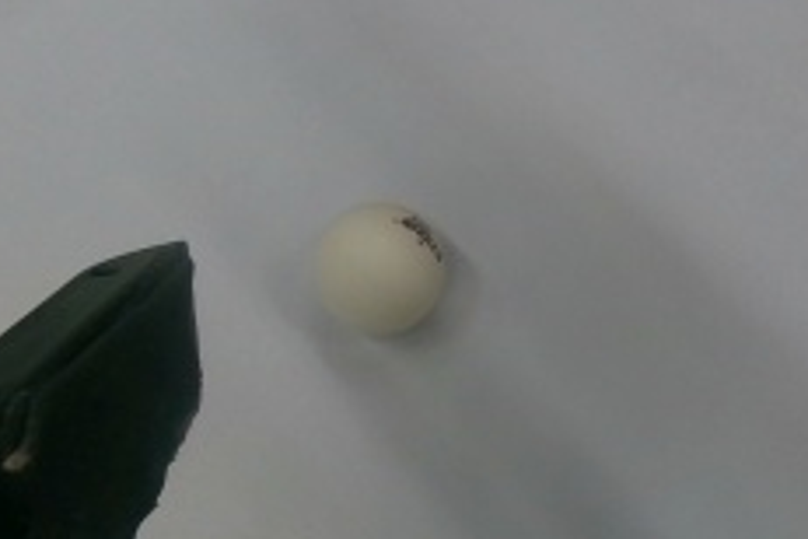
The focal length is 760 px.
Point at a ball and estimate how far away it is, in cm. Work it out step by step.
Location: (383, 271)
Opposite edges: (316, 271), (449, 271)
Apparent size = 449 − 316 = 133 px
True size ≈ 3.9 cm
Depth = focal length × true size ÷ apparent size = 760 × 3.9 ÷ 133 = 22.3 cm
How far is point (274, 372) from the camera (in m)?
0.24
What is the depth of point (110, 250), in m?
0.25
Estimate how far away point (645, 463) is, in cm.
24.1
